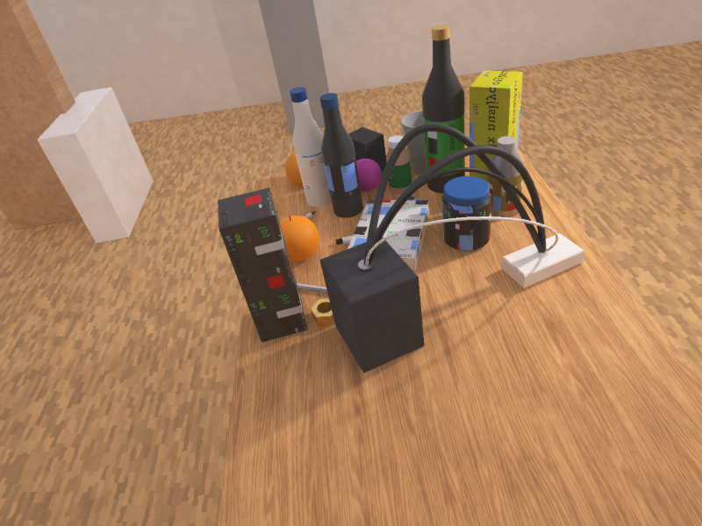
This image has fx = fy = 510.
If I drew a straight line from the jar near 466,204 to pixel 368,141, how long would it be?
[A] 51 cm
[B] 33 cm
[B]
If I drew a straight line from pixel 254,201 to the nut near 320,315, how long would it be?
[A] 20 cm
[B] 6 cm
[C] 11 cm
[D] 36 cm
[A]
If I drew a straight line from the bottle near 340,161 to pixel 479,143, how long would it be?
[A] 117 cm
[B] 25 cm
[C] 55 cm
[B]
If I drew a straight line from pixel 133,174 to pixel 211,458, how long would it be?
[A] 171 cm
[B] 120 cm
[C] 345 cm
[D] 243 cm
[A]
If I drew a straight line from pixel 12,442 to pixel 298,300, how long would it be?
[A] 315 cm
[B] 472 cm
[C] 140 cm
[D] 210 cm
[C]
Give me the depth of the nut near 320,315.
[A] 52 cm
[B] 76 cm
[B]
Could you estimate how far the jar near 466,204 is from the camera?
[A] 145 cm
[B] 473 cm
[C] 80 cm
[D] 262 cm
[C]
